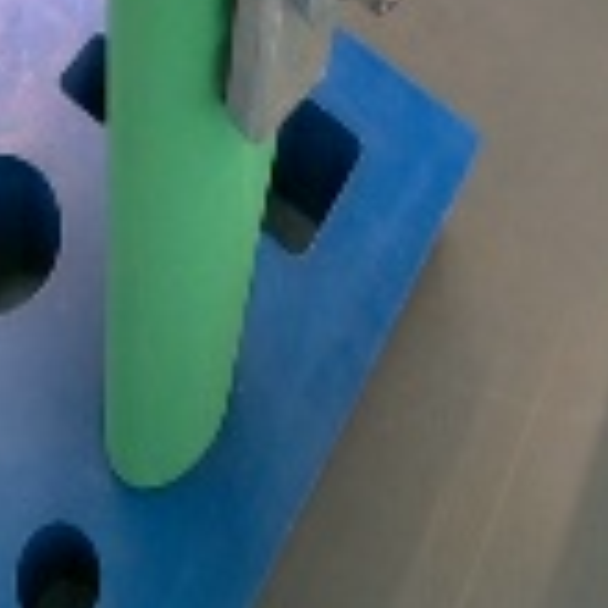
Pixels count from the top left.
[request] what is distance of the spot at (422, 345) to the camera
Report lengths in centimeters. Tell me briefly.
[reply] Estimated at 33.1 centimetres.
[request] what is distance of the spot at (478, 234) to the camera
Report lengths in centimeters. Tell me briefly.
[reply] Estimated at 35.2 centimetres.
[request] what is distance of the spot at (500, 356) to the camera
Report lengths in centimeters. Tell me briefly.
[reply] Estimated at 33.6 centimetres.
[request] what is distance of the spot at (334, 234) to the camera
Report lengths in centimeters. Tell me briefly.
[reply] Estimated at 28.2 centimetres.
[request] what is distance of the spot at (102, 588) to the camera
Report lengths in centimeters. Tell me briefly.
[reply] Estimated at 23.1 centimetres.
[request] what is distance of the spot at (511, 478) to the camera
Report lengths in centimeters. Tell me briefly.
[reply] Estimated at 32.1 centimetres.
